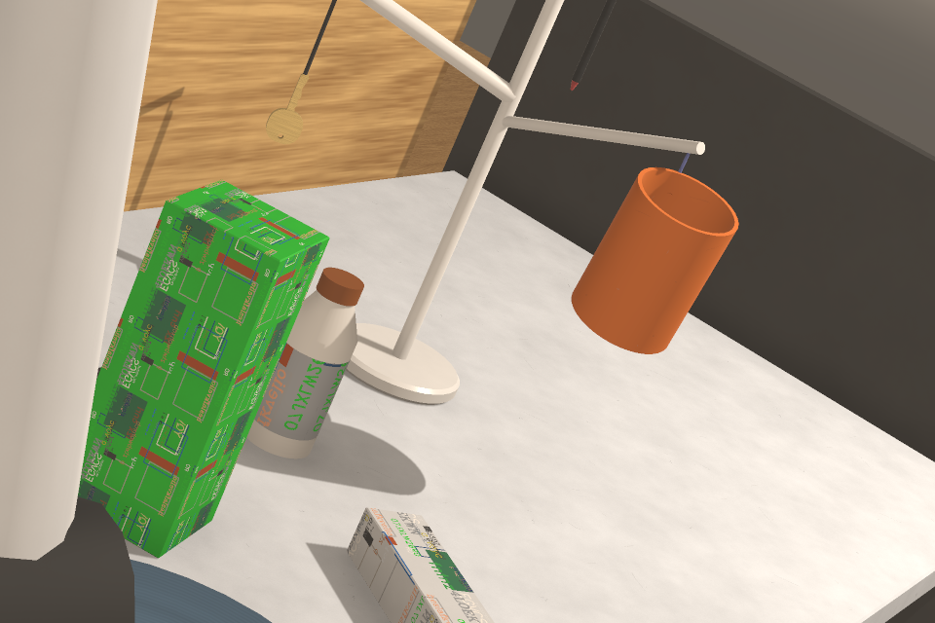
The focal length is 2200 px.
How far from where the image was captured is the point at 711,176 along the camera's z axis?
2.120 m

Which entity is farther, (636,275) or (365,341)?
(365,341)

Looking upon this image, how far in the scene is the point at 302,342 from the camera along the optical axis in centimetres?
147.7

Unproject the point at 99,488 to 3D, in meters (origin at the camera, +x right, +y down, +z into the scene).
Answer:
(-0.220, 0.106, 1.318)

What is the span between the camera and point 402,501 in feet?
4.982

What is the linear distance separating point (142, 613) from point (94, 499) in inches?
4.35

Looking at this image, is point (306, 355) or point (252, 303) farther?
point (306, 355)

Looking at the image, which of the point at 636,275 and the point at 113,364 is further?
the point at 636,275

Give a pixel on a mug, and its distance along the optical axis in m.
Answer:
[654,260], 1.463 m

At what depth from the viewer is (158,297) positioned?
1277 mm

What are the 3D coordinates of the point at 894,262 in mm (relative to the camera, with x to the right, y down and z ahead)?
(396, -46, 2040)

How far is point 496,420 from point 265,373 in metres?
0.414

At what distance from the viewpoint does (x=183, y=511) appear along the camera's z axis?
1.315 meters

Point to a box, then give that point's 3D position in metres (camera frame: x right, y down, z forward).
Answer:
[194, 360], at (-0.159, 0.029, 1.278)

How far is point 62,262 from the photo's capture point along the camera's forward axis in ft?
2.714

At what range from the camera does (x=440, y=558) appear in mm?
1385

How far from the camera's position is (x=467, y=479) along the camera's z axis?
1.595 meters

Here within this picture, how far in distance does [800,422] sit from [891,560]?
0.773ft

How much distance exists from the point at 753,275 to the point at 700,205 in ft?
1.992
